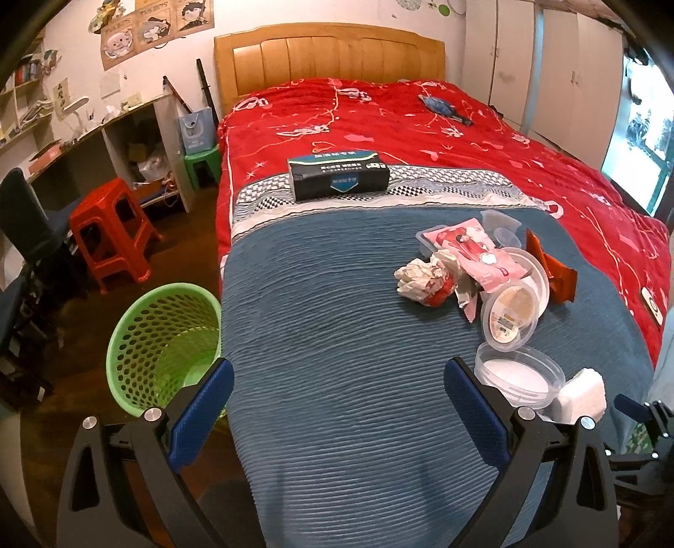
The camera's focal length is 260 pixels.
closer one? point x=170, y=248 / point x=470, y=91

point x=170, y=248

closer one? point x=151, y=299 / point x=349, y=352

point x=349, y=352

closer one? point x=491, y=101 / point x=143, y=132

point x=143, y=132

How far back from the lens is point x=372, y=169, in m? Round it.

0.42 meters

What's the straight distance from point x=372, y=169 over to point x=170, y=248, in m? Round it.

1.19 meters

How far off is point x=491, y=101 from point x=349, y=352, in m? Round it.

2.41 meters

In the actual world, point x=151, y=299 is how far from point x=143, y=132, in m? Round it.

1.50 meters

